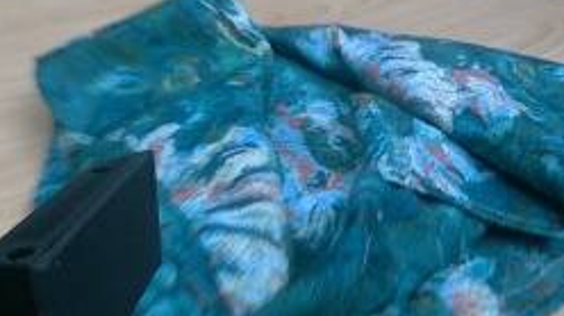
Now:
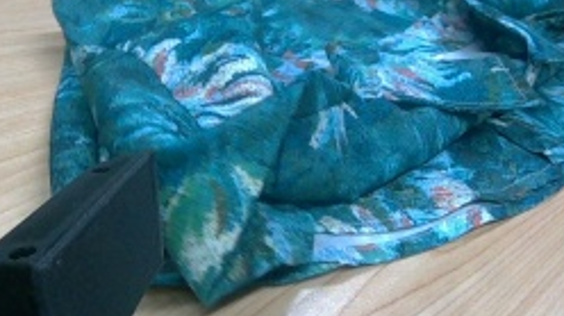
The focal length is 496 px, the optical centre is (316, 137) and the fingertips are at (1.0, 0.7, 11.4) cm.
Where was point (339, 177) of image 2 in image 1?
[352, 301]
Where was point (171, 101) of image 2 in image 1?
[169, 206]
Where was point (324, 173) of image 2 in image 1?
[336, 300]
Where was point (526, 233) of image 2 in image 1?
out of view
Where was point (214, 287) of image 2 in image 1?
out of view
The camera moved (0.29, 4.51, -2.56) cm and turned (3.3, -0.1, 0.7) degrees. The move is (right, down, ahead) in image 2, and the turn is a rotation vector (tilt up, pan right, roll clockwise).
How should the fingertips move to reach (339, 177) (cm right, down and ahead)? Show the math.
Same point in image 1: (352, 301)
Lens distortion: small
Corrected for the turn = (352, 301) rotated by (-3.3, 0.1, -0.7) degrees = (356, 333)
Shift in y = 333 − 177 = 156 px
Pixels from centre = 333 − 137 = 196 px
Depth = (focal length × move down − pixels from centre × move ahead) / shift = (496 × 4.51 − 196 × (-2.56)) / 156 = (2236.96 − (-501.76)) / 156 = 2738.72 / 156 = 17.6 cm
Right of the camera = (x − centre x) × depth / focal length = (339 − 316) × 17.6 / 496 = 0.8 cm
Down from the camera = (y − centre y) × depth / focal length = (177 − 137) × 17.6 / 496 = 1.4 cm
Offset = (right, down, depth) − fingertips = (0.8, 1.4, 17.6) − (1.0, 0.7, 11.4) = (-0.2, 0.7, 6.2) cm
Between the fingers? no
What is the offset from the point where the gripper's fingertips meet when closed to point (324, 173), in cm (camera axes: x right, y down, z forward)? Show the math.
Same point in image 1: (336, 300)
Lens distortion: small
Corrected for the turn = (336, 300) rotated by (-3.3, 0.1, -0.7) degrees = (340, 332)
Shift in y = 332 − 173 = 159 px
Pixels from centre = 332 − 137 = 195 px
Depth = (focal length × move down − pixels from centre × move ahead) / shift = (496 × 4.51 − 195 × (-2.56)) / 159 = (2236.96 − (-499.2)) / 159 = 2736.16 / 159 = 17.2 cm
Right of the camera = (x − centre x) × depth / focal length = (324 − 316) × 17.2 / 496 = 0.3 cm
Down from the camera = (y − centre y) × depth / focal length = (173 − 137) × 17.2 / 496 = 1.2 cm
Offset = (right, down, depth) − fingertips = (0.3, 1.2, 17.2) − (1.0, 0.7, 11.4) = (-0.7, 0.5, 5.8) cm
Between the fingers? no
